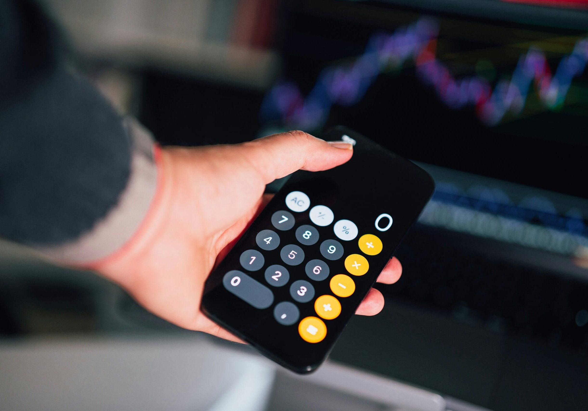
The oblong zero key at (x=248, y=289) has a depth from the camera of 25 centimetres.
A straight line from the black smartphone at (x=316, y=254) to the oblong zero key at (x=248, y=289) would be 4 centimetres long.
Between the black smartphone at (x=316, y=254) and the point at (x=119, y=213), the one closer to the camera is the point at (x=119, y=213).
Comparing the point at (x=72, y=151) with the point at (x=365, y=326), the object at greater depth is the point at (x=365, y=326).
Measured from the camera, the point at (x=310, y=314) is 25 centimetres away.
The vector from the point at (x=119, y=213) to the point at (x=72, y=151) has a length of 3 centimetres.
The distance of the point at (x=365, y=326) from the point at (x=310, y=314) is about 8 centimetres.
